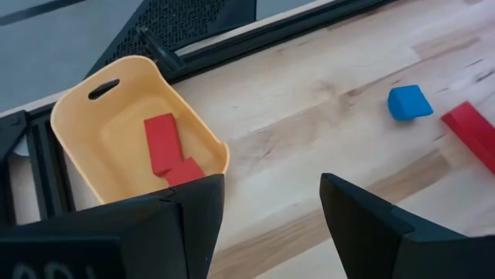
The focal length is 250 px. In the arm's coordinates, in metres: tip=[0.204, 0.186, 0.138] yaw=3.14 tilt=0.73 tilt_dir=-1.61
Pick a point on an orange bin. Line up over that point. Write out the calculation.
Orange bin: pixel (77, 116)
Going straight down, the gripper lands at: (255, 217)
Gap right in the picture ≈ -0.172 m
Gap up in the picture ≈ 0.089 m
Picture right, in the arm's axes = (cos(yaw), sin(yaw)) = (cos(3.14), sin(3.14)) = (-1.000, 0.002)
Picture up, in the arm's axes = (-sin(yaw), cos(yaw)) = (-0.002, -1.000)
Move = gap right × picture right + gap up × picture up = -0.172 × (-1.000, 0.002) + 0.089 × (-0.002, -1.000) = (0.172, -0.089) m
Goal = tip + move = (0.204, 0.186) + (0.172, -0.089) = (0.376, 0.097) m
Length of the move = √(0.172² + (-0.089)²) = 0.194 m
Already lined up (within 0.02 m)? 0.194 ≥ 0.02, so no
